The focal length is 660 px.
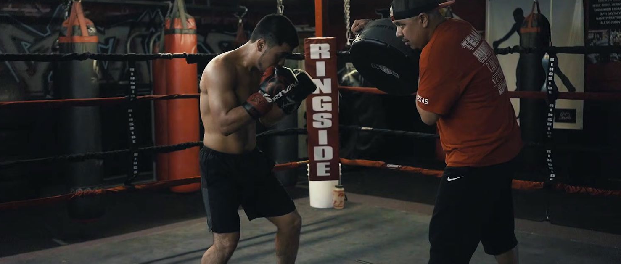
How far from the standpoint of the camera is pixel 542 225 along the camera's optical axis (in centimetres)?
362

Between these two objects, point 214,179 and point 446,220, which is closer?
point 446,220

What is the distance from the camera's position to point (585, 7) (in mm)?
5557

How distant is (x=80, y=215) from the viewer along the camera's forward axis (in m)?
4.00

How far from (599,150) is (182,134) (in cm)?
294

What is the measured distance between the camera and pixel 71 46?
3995 millimetres

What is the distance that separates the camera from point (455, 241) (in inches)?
71.1

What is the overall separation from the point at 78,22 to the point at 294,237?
2396 millimetres

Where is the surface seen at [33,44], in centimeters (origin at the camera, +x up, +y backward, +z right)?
(70, -532, -223)

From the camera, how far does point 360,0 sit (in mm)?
6874

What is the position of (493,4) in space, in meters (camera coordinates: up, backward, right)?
(1.18, -6.05, 1.69)

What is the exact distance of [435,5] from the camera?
6.01 feet

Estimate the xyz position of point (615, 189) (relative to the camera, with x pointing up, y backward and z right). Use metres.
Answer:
(-0.43, -4.88, 2.28)

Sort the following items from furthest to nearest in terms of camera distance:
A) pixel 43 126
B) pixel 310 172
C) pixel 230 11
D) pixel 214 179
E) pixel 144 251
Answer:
1. pixel 230 11
2. pixel 43 126
3. pixel 310 172
4. pixel 144 251
5. pixel 214 179

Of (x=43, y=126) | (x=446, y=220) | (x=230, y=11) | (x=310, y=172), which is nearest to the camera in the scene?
(x=446, y=220)

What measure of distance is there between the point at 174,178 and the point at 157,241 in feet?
5.22

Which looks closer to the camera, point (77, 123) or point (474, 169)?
point (474, 169)

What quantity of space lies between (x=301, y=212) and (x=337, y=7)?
3.59 meters

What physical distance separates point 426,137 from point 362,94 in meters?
2.59

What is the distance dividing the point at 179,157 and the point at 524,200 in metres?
2.50

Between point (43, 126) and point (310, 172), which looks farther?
point (43, 126)

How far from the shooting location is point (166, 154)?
501 cm

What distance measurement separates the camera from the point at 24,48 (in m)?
5.29
